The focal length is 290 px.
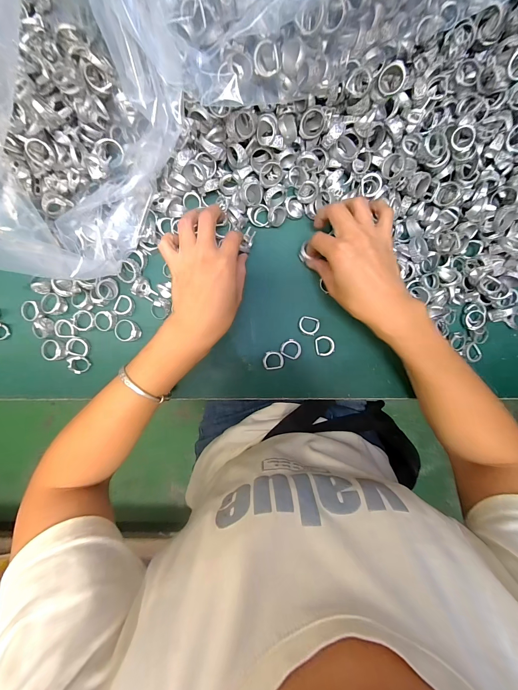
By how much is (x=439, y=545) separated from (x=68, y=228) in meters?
0.436

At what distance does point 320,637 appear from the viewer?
16.3cm

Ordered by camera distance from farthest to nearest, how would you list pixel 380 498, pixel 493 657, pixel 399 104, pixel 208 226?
pixel 399 104 → pixel 208 226 → pixel 380 498 → pixel 493 657

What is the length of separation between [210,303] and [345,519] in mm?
214

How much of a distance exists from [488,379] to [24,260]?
529 millimetres

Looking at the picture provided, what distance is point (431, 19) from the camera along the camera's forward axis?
28.7 centimetres

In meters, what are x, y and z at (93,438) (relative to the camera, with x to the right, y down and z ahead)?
(-0.154, 0.087, 0.266)

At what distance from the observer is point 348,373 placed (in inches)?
13.47

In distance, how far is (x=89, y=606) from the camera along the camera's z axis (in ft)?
0.611

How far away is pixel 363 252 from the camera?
25.7 centimetres

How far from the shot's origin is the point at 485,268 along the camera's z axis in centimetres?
31.7

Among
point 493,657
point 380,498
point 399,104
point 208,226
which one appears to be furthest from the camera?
point 399,104

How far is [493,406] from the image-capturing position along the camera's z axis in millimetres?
285

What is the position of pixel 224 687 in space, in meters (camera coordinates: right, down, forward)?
(-0.018, 0.180, 0.150)

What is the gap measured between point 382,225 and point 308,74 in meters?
0.150

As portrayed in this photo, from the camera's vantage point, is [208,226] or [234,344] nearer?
[208,226]

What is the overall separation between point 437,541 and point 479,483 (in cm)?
12.1

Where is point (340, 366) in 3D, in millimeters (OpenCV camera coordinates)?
(98, 26, 341)

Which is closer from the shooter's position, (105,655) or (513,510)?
(105,655)

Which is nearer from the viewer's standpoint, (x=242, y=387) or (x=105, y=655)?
(x=105, y=655)

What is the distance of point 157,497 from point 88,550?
3.238ft

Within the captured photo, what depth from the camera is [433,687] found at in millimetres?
146

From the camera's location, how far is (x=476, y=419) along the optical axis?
278 mm
